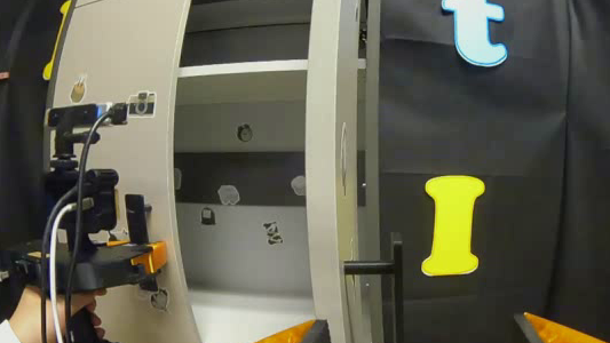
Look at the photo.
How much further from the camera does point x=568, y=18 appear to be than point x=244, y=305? By about 13.2 centimetres.
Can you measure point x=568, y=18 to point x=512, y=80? roughly 33.8 centimetres
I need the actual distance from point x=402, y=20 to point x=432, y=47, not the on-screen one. ~11.7 centimetres
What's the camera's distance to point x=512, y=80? 83.6 centimetres.
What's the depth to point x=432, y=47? 85.6 centimetres, roughly.
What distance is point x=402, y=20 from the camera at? About 86.1 centimetres from the camera.
